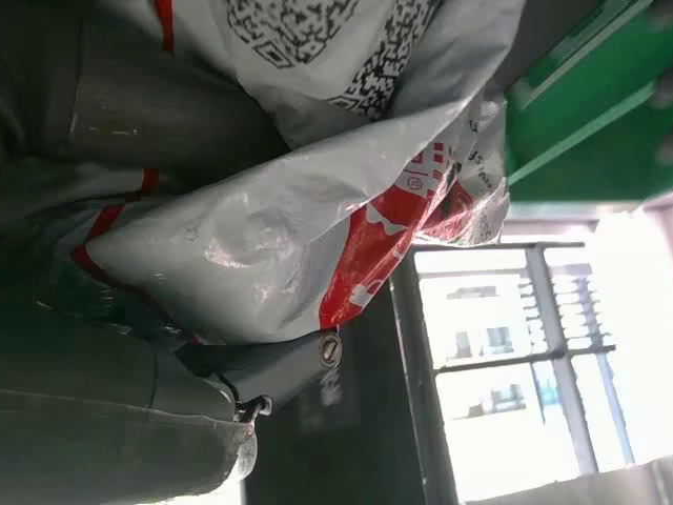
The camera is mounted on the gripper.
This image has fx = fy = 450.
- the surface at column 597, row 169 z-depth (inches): 21.2
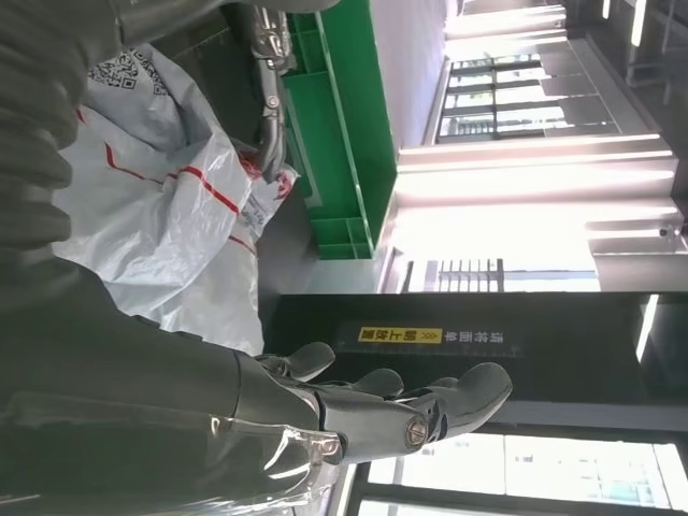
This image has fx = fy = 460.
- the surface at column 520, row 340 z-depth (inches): 17.1
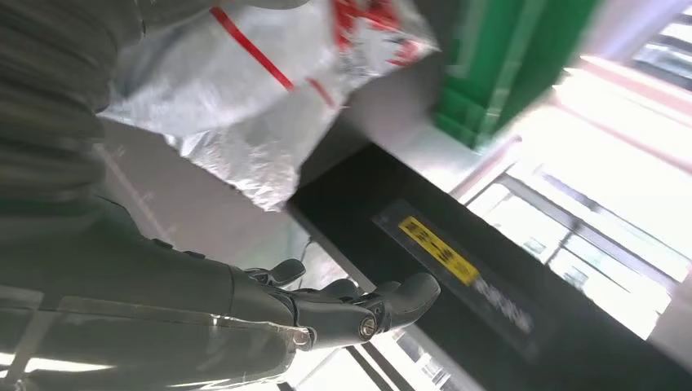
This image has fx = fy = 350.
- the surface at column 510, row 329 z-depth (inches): 11.7
